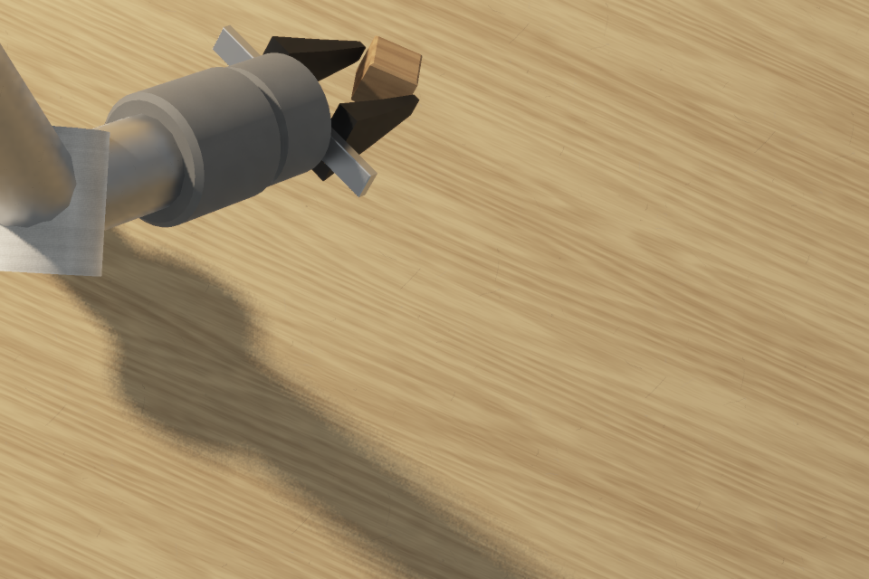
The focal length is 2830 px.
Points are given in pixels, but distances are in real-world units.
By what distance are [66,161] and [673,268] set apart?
0.621 metres

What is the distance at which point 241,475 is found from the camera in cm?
175.4

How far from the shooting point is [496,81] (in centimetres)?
175.4

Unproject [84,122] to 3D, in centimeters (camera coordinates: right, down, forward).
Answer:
(-21.7, -10.4, 175.4)

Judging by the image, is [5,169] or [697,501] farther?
[697,501]

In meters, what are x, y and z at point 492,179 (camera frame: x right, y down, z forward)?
(0.036, -0.068, 1.754)

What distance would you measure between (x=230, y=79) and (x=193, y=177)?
0.197 ft

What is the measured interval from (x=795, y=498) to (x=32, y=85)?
539 mm

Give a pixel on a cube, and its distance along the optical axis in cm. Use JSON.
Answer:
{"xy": [386, 71], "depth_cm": 141.4}

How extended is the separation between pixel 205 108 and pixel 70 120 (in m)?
0.474

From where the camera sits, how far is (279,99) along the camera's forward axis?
52.37 inches

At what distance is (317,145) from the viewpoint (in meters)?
1.352

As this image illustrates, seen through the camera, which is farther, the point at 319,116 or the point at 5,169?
the point at 319,116

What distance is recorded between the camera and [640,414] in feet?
5.756

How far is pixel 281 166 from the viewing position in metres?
1.338

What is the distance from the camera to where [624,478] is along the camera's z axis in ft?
5.756

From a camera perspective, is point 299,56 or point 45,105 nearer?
point 299,56

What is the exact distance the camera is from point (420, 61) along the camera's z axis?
4.698 ft
